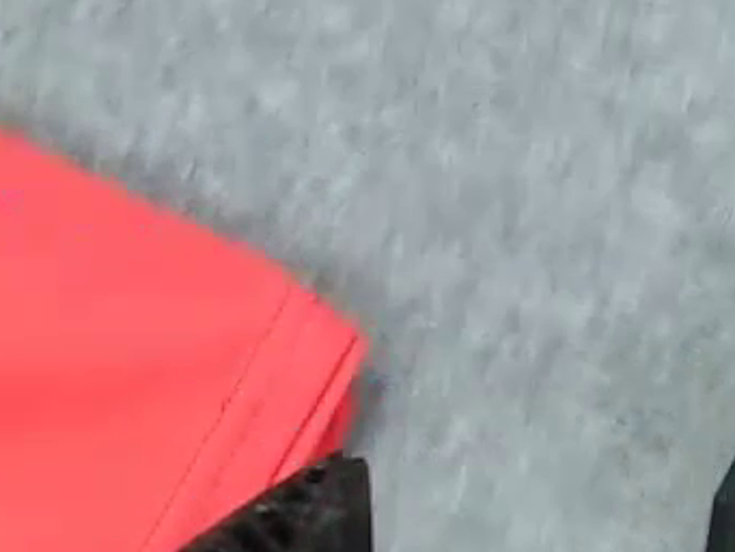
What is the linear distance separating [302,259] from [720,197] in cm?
11.2

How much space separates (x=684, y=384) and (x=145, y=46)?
0.164m

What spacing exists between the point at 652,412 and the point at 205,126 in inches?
5.38

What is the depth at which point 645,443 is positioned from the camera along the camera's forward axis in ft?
0.833

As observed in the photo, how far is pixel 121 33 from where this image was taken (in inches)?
9.97

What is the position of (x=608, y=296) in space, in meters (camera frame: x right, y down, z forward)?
(0.064, 0.005, 0.255)

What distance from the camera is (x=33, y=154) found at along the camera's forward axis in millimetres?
236

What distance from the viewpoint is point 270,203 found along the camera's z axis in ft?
0.811

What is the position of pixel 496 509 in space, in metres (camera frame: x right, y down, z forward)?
(0.033, 0.061, 0.248)

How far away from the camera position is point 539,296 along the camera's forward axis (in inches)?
9.96

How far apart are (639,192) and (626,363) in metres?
0.045

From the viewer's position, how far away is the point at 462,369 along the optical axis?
0.820 feet

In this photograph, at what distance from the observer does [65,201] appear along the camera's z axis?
9.29 inches

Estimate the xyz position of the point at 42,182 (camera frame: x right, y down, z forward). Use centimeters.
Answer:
(-7.6, -2.1, 23.6)

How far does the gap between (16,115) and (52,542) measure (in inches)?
4.10

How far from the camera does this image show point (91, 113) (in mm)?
251

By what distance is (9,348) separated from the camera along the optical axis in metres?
0.231

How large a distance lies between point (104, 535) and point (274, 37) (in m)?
0.128
